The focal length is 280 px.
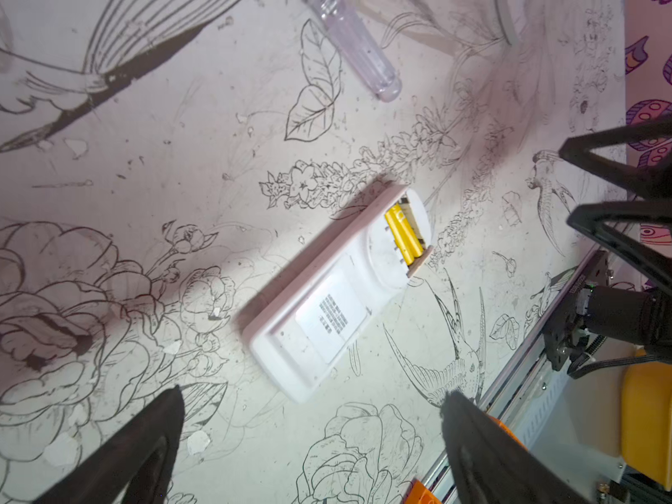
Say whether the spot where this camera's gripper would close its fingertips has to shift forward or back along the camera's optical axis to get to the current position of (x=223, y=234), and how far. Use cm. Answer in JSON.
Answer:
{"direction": "forward", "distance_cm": 4.9}

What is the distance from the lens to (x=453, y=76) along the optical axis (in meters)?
0.24

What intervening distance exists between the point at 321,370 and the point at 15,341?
138 mm

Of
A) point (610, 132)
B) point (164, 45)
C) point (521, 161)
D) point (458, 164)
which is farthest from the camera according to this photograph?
point (521, 161)

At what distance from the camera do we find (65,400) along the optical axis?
111 millimetres

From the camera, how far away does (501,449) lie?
0.241 feet

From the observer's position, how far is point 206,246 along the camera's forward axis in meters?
0.14

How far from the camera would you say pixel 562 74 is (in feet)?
1.16

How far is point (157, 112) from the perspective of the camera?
0.12 meters

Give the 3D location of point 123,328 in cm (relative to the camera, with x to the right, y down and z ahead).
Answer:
(-9.7, 3.3, 12.1)

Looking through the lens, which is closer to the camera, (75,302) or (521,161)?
(75,302)

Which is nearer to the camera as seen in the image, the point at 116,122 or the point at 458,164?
the point at 116,122

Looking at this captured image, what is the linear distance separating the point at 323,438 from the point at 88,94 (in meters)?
0.22

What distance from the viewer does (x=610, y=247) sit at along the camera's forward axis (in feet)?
0.62

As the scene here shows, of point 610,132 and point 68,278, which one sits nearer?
point 68,278

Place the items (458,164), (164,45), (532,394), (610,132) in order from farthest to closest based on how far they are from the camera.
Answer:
(532,394), (458,164), (610,132), (164,45)

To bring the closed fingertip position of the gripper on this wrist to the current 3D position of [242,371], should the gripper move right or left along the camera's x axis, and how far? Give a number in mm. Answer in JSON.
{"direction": "left", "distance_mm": 44}

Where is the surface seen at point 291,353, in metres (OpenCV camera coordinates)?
(-0.025, 0.051, 0.154)

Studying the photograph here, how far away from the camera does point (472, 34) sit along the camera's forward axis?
248mm

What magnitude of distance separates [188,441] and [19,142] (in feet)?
0.48

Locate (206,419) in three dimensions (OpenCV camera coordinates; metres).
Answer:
(-0.070, 0.084, 0.148)

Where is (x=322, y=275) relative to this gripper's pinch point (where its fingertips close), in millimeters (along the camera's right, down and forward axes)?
(1, -37, 69)

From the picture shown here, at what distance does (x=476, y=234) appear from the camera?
0.28 metres

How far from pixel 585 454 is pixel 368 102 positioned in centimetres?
66.9

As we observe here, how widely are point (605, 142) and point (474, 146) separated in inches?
3.30

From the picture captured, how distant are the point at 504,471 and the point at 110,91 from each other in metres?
0.18

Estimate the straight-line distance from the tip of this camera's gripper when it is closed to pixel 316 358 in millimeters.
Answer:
70
